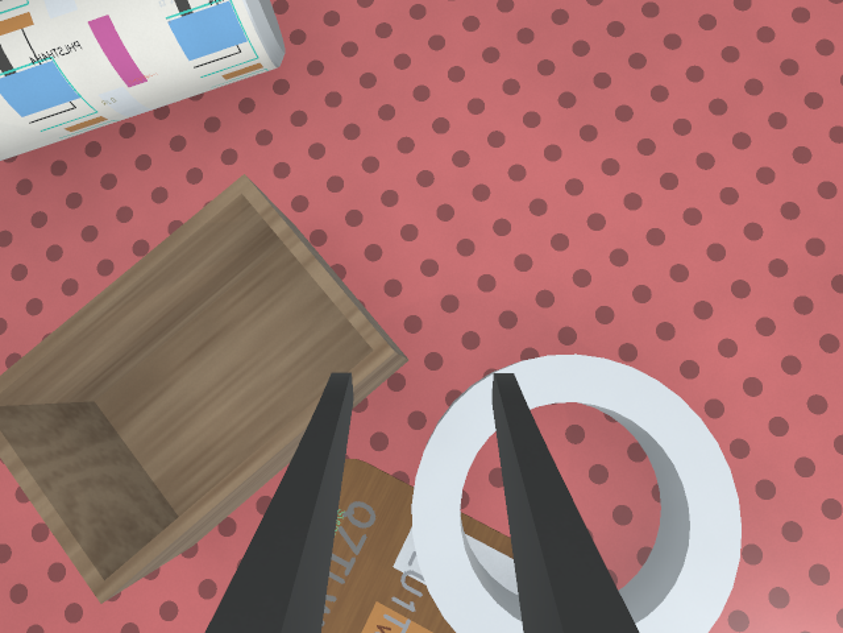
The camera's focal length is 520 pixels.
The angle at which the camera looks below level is 82°.
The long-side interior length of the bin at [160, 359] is 0.102 metres.
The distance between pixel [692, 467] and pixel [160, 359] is 0.202 metres.
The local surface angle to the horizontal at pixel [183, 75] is 84°.
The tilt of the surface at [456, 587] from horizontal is 0°.
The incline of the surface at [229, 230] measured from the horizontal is 90°.
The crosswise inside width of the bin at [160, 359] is 0.065 metres.
